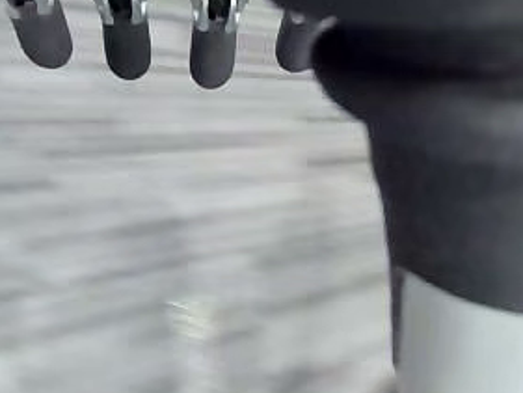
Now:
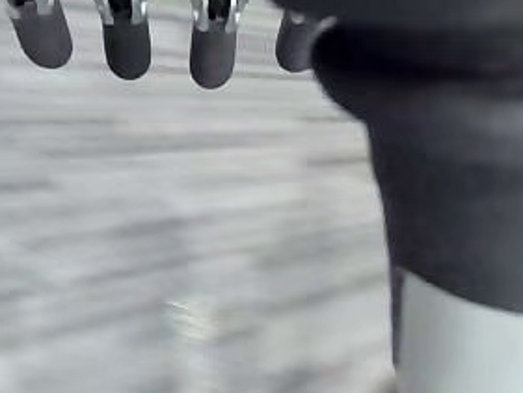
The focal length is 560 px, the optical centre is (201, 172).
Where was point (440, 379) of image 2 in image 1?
on the gripper
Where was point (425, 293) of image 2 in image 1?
on the gripper
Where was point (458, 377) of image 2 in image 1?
on the gripper
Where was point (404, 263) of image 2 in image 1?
on the gripper
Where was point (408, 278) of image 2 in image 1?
on the gripper
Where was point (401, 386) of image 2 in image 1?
on the gripper
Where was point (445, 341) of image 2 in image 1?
on the gripper
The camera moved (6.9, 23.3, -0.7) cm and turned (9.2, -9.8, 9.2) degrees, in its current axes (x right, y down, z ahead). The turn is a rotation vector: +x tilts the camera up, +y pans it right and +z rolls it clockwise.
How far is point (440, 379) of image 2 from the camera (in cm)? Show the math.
In image 1: it moves with the camera, so can't triangulate
Depth ≈ 7.9 cm
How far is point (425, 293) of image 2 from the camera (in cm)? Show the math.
In image 1: it moves with the camera, so can't triangulate
Depth ≈ 7.4 cm
